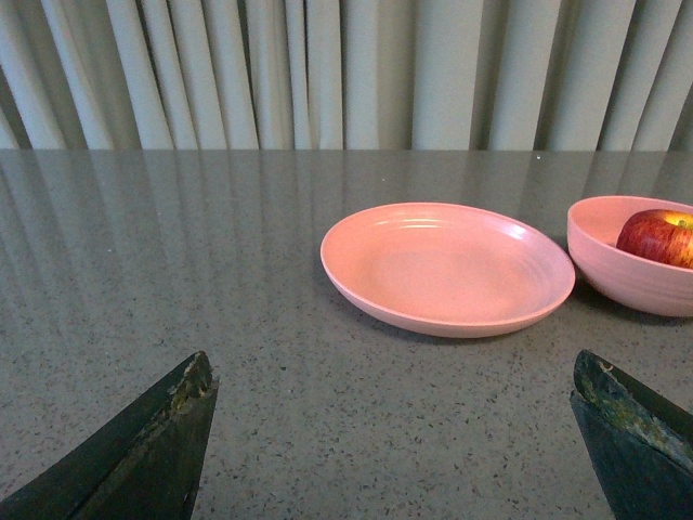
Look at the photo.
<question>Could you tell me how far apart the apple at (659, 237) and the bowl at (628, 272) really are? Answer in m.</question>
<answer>My estimate is 0.05 m.</answer>
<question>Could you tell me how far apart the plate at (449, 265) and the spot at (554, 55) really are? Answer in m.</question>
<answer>My estimate is 0.50 m.</answer>
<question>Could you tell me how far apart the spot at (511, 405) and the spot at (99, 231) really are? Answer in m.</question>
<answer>My estimate is 0.41 m.</answer>
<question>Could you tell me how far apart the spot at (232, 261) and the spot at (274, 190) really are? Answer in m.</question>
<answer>My estimate is 0.19 m.</answer>
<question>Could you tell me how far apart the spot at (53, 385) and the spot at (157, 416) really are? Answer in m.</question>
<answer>My estimate is 0.23 m.</answer>
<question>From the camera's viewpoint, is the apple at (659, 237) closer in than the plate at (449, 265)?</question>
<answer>Yep.</answer>
